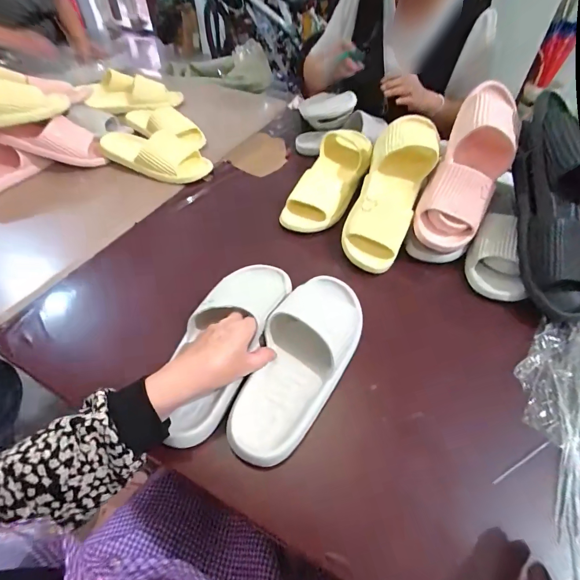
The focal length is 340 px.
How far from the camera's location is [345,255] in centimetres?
60.9

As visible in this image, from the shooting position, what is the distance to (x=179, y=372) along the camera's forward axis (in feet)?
1.221

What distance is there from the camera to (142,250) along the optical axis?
0.707 meters

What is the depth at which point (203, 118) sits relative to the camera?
49.21 inches

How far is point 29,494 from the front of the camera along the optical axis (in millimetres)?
303

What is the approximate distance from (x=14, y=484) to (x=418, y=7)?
1.179 m

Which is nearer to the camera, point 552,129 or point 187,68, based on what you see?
point 552,129

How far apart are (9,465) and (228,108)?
127.6cm

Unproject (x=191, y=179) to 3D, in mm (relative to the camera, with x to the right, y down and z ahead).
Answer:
(-223, -248, 770)

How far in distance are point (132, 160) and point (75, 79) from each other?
52.5cm

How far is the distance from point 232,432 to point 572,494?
1.200 feet

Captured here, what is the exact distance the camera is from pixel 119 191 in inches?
30.82

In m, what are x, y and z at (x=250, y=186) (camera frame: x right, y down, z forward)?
(-0.089, -0.232, 0.763)

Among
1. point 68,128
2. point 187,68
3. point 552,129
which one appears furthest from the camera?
point 187,68

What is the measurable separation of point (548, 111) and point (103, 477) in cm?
76.5

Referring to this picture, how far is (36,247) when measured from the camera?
29.29 inches

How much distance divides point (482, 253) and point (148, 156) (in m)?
0.714

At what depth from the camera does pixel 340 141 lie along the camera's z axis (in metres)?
0.774

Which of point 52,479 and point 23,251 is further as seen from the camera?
point 23,251

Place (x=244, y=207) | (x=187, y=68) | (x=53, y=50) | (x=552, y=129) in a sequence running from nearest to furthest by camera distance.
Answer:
(x=552, y=129)
(x=244, y=207)
(x=53, y=50)
(x=187, y=68)

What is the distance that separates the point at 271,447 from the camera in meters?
0.374

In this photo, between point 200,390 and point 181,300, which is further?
point 181,300

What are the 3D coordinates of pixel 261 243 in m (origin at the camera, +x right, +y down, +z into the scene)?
(-0.056, -0.092, 0.669)
